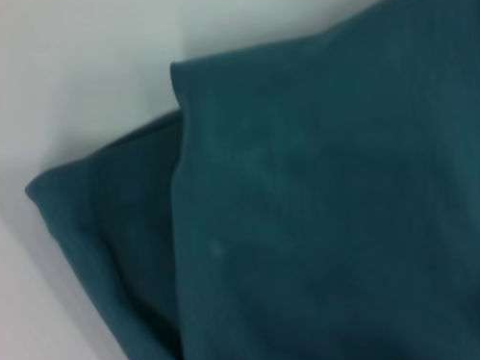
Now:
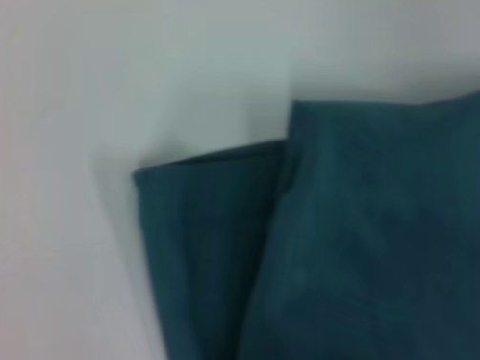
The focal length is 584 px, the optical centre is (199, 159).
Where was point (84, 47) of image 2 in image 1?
out of view
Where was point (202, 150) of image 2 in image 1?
[104, 138]
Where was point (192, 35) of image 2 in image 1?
[67, 20]
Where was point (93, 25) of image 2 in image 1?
out of view
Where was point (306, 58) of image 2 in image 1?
[195, 14]
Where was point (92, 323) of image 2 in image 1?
[26, 345]
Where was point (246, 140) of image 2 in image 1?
[149, 115]
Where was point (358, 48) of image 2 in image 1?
out of view
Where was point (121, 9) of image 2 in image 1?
out of view
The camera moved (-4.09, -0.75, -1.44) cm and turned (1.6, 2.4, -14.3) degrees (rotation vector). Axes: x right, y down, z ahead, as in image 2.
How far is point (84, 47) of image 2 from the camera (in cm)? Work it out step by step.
Same point in image 1: out of view, so can't triangulate
Depth ≈ 21.7 cm
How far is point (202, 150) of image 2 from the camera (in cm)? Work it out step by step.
Same point in image 1: (104, 138)
Lens distortion: small
Corrected for the turn = (104, 138) rotated by (-1.6, -2.4, 14.3) degrees = (85, 128)
Parallax in x = 85 − 202 = -117 px
Pixels from centre = 85 − 199 = -114 px
Depth = (focal length × move right − pixels from centre × move ahead) / parallax = (584 × (-4.09) − (-114) × (-1.44)) / (-117) = (-2388.56 − 164.16) / (-117) = -2552.72 / (-117) = 21.8 cm
